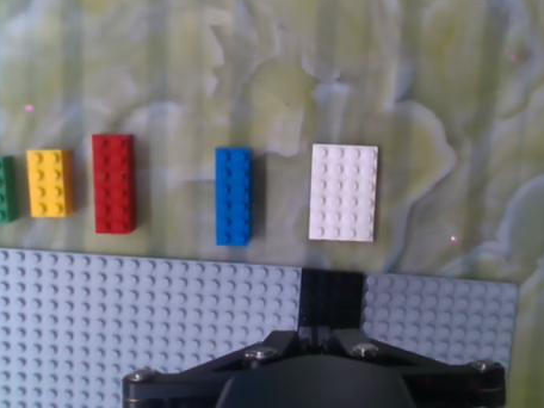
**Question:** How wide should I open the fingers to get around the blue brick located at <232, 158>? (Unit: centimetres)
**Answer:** ~1.7 centimetres

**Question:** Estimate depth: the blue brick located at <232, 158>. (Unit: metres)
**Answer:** ~0.257 metres

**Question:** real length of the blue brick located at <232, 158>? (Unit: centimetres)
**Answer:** ~4.7 centimetres

